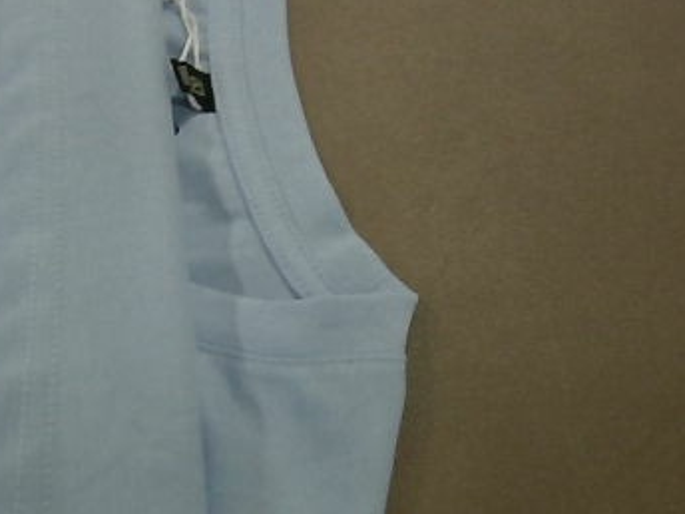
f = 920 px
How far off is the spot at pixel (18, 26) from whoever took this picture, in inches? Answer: 11.3 inches.
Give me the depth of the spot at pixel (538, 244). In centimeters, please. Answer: 25.9 centimeters.
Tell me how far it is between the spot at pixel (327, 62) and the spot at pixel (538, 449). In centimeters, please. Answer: 13.4 centimeters.
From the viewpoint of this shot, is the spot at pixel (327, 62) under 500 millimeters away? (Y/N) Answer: Y.
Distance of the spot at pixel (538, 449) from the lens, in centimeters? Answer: 22.7 centimeters.
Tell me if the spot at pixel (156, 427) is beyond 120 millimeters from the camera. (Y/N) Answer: Y.
